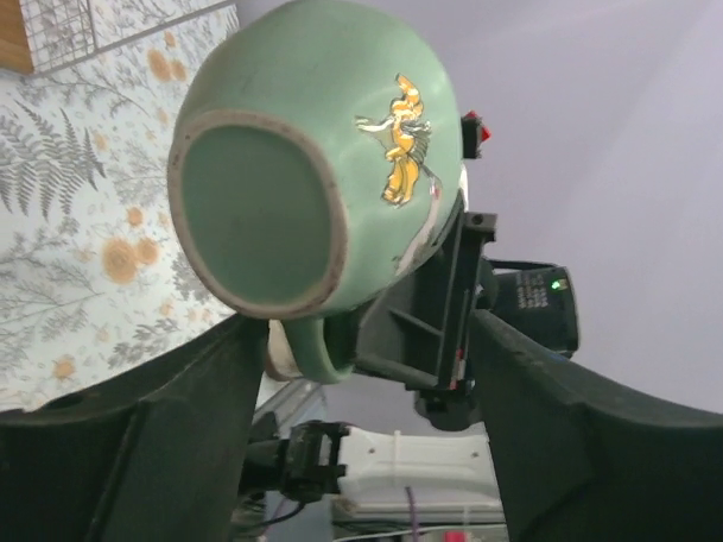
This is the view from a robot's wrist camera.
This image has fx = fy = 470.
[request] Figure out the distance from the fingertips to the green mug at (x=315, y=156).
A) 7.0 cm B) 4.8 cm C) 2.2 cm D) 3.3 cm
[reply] A) 7.0 cm
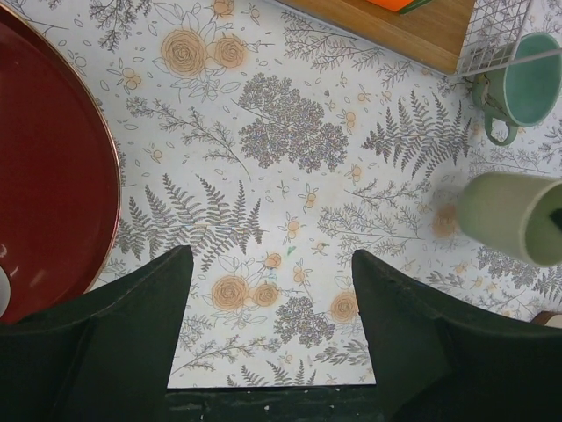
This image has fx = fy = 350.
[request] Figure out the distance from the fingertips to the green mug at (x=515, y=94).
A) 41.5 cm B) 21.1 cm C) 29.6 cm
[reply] A) 41.5 cm
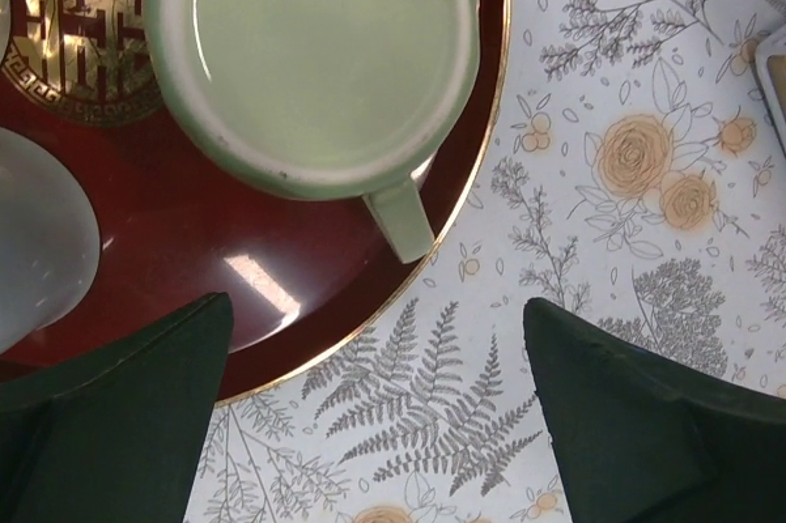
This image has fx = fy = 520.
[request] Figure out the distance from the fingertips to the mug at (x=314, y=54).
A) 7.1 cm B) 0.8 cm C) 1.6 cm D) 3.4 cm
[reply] A) 7.1 cm
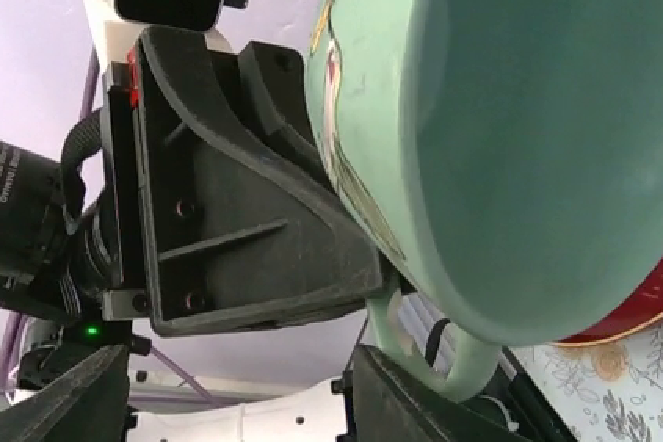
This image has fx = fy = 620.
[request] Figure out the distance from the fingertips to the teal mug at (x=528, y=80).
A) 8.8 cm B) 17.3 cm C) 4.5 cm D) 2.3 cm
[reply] A) 8.8 cm
